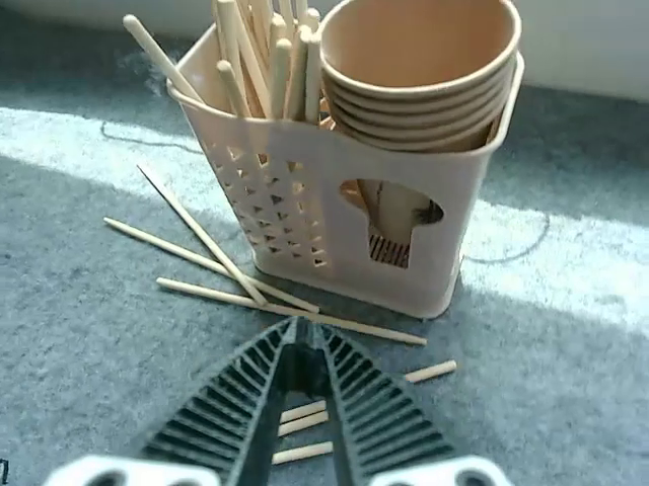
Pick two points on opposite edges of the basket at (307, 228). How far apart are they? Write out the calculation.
Physical size ≈ 13.6 cm
Opposite edges: (178, 101), (478, 189)
Apparent size = sqrt((478 - 178)^2 + (189 - 101)^2) = 313 px
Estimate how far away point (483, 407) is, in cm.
26.6
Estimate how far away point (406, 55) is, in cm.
21.4
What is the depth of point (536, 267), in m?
0.316
